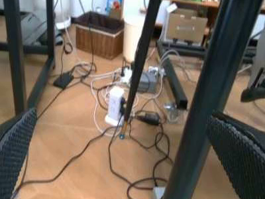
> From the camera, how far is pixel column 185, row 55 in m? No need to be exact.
around 2.0 m
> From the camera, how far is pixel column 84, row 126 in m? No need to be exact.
around 1.2 m
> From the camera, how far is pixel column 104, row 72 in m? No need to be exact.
around 1.8 m
